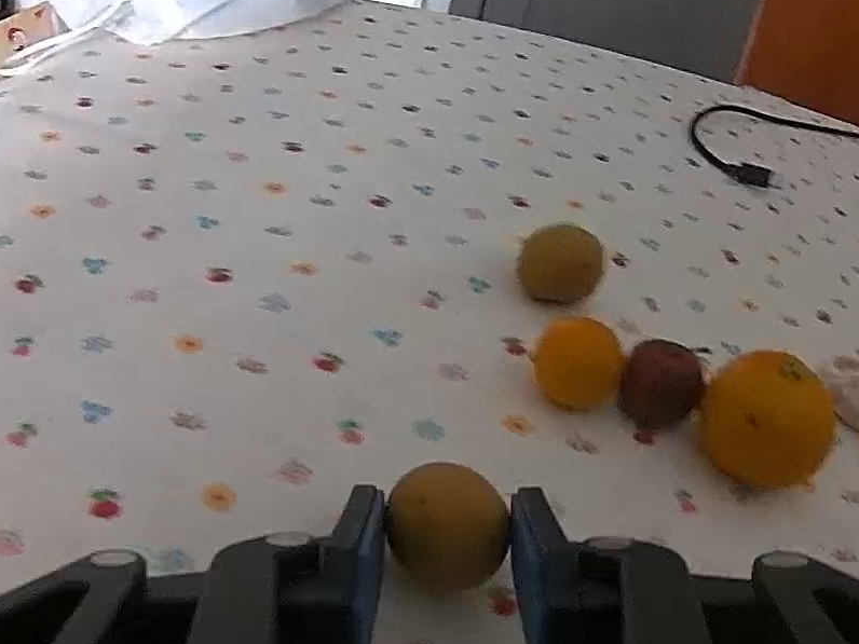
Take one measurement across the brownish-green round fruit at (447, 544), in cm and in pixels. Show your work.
Physical size ≈ 2.4 cm
Endpoints: (447, 463), (447, 591)
Size in pixels = 591 - 463 = 128 px
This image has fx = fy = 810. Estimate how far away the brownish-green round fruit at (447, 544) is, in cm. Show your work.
Depth = focal length × physical size / size in pixels = 810 × 2.4 / 128 = 15.2 cm
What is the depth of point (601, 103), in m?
0.423
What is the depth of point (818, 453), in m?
0.205
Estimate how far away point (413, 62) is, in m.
0.406
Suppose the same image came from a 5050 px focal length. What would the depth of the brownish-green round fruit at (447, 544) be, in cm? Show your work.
Depth = focal length × physical size / size in pixels = 5050 × 2.4 / 128 = 94.7 cm
